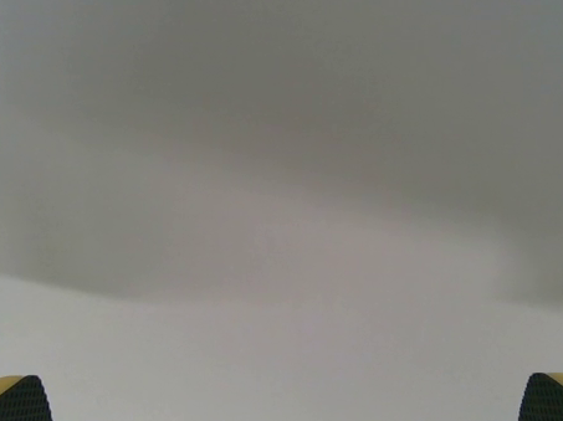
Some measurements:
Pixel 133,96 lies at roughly 95 mm from the camera.
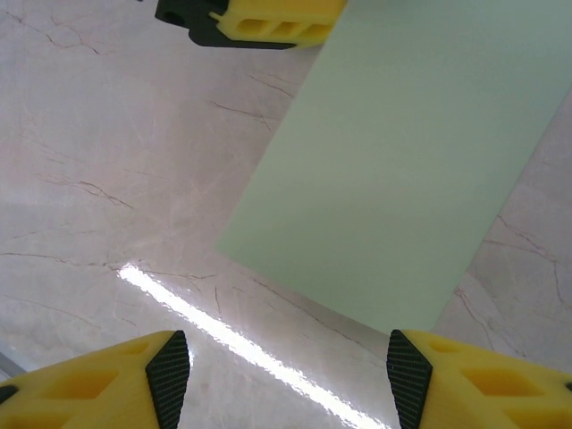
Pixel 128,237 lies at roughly 170 mm from the camera.
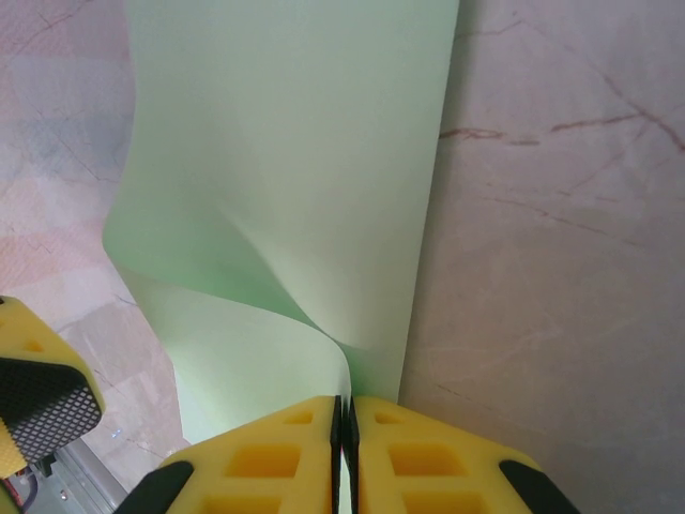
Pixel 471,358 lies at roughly 77 mm from the camera.
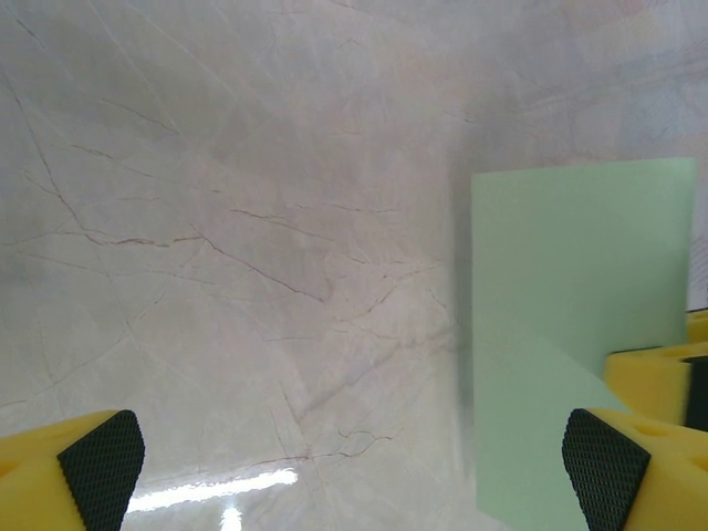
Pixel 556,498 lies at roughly 220 mm from the camera.
